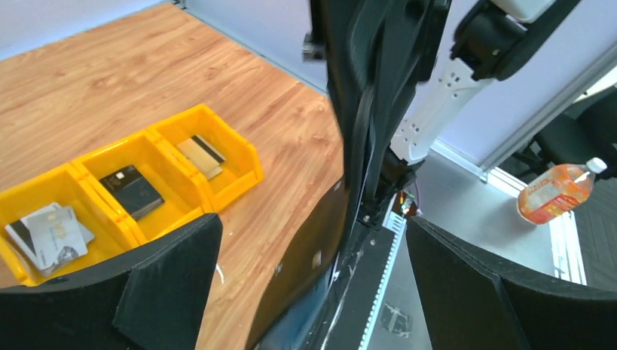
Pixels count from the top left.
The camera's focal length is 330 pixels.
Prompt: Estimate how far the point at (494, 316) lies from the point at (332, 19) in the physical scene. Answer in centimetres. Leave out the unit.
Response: 12.5

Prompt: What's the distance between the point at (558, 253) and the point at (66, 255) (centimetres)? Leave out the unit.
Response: 101.8

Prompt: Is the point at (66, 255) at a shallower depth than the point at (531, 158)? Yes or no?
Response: yes

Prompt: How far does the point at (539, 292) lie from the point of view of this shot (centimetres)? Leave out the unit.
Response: 6.0

